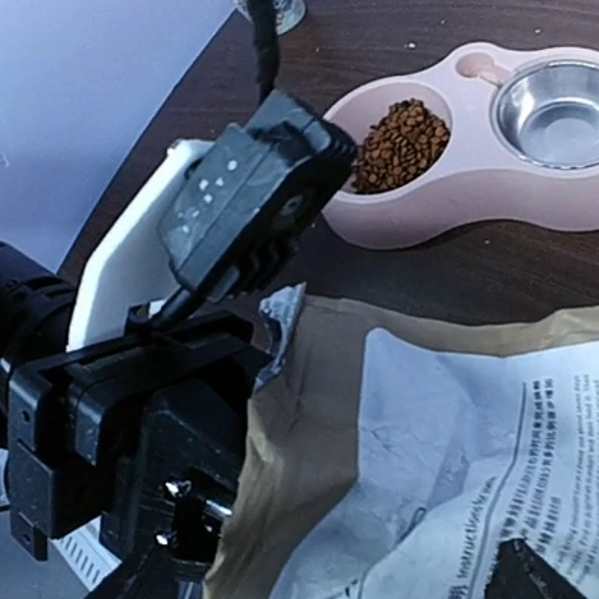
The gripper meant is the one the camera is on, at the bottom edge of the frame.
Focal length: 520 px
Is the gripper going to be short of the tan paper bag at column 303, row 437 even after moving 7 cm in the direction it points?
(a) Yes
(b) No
(b) No
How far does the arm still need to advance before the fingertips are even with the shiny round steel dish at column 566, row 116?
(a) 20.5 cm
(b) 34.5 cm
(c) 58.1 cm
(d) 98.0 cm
(b) 34.5 cm
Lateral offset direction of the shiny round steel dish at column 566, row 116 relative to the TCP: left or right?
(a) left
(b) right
(b) right
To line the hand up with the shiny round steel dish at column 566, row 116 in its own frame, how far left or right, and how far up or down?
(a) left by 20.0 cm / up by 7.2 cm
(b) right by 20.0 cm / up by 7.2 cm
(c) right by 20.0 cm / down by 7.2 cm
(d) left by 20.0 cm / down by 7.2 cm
(b) right by 20.0 cm / up by 7.2 cm
